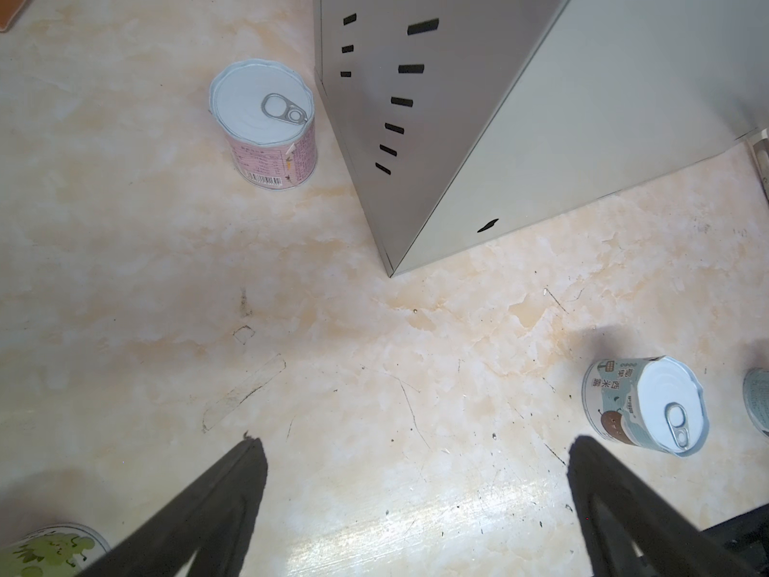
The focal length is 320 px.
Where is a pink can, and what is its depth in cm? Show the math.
Location: (266, 131)
Edge pixels: (228, 141), (314, 102)
Apparent size = sqrt((314 - 228)^2 + (141 - 102)^2) = 94 px
Actual size ≈ 7.1 cm
Distance = focal length * actual size / apparent size = 320 * 7.1 / 94 = 24.2 cm
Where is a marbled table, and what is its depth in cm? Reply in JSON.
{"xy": [396, 350], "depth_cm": 28.5}
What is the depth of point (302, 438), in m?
0.25
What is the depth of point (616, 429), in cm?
28.7
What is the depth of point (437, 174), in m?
0.16
